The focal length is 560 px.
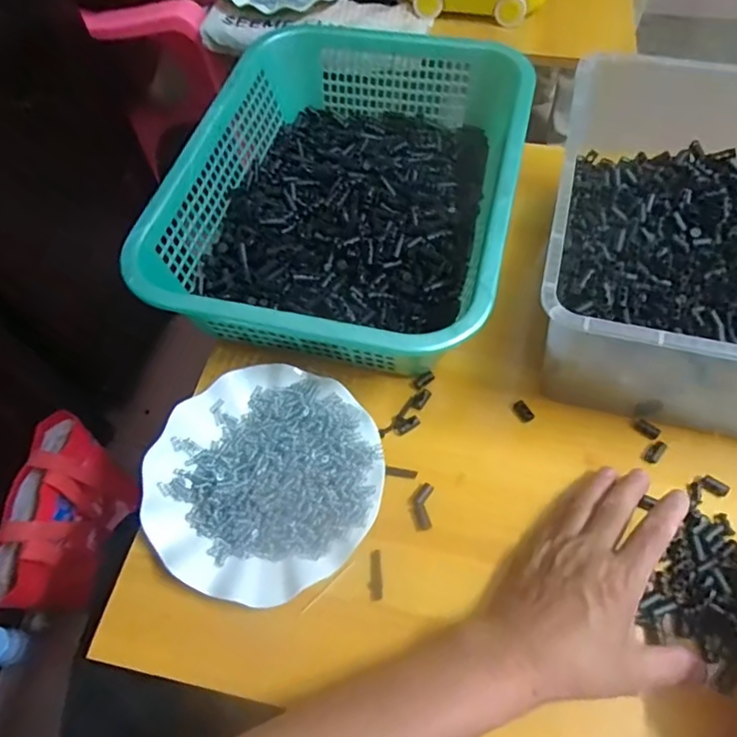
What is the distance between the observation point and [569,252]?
455 mm

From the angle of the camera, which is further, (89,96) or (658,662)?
(89,96)

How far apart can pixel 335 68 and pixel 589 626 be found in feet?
1.977

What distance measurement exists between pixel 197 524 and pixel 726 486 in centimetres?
40.3

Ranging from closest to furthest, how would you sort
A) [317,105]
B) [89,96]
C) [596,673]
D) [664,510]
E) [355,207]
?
[596,673] < [664,510] < [355,207] < [317,105] < [89,96]

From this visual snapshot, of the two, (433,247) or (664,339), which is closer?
(664,339)

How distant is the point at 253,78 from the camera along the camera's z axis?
0.588 m

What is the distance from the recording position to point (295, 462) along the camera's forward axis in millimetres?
433

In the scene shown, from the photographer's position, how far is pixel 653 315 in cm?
45.5

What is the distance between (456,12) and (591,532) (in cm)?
71.5

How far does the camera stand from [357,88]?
64.7cm

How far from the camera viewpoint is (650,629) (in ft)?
1.259

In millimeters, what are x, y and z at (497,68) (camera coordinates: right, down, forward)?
(133, -308, 573)

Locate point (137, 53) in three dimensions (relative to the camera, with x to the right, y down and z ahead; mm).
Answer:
(-372, -507, 898)

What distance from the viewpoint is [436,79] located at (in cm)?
61.7

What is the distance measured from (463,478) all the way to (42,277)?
0.803 meters

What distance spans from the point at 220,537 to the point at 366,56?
1.740ft

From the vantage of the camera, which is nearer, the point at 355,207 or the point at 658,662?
the point at 658,662

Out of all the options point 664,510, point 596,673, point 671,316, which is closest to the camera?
point 596,673

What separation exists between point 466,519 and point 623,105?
399 millimetres

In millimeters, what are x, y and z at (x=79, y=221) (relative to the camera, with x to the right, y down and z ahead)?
(-480, -245, 927)

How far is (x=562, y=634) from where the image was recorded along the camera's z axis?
0.340 meters

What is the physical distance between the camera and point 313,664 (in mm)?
389
